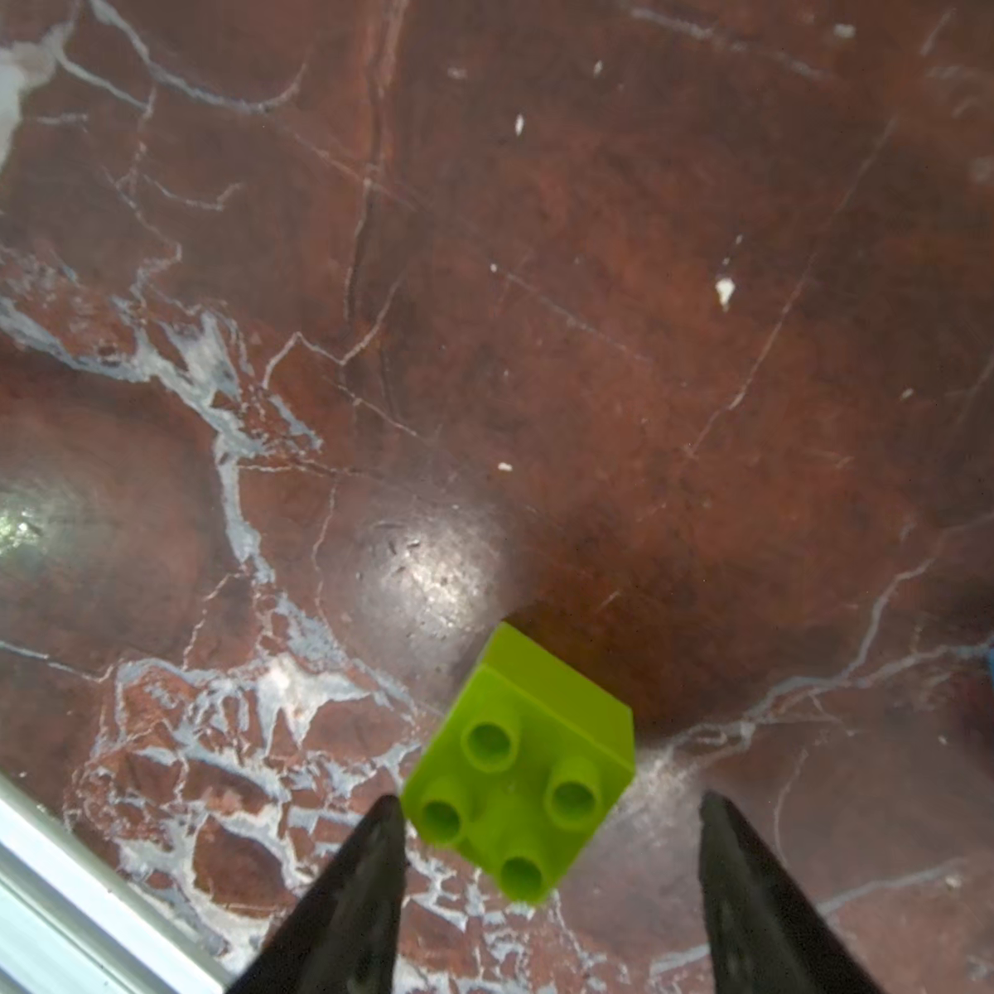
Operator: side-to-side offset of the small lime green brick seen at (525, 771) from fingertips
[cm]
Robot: left 0.5
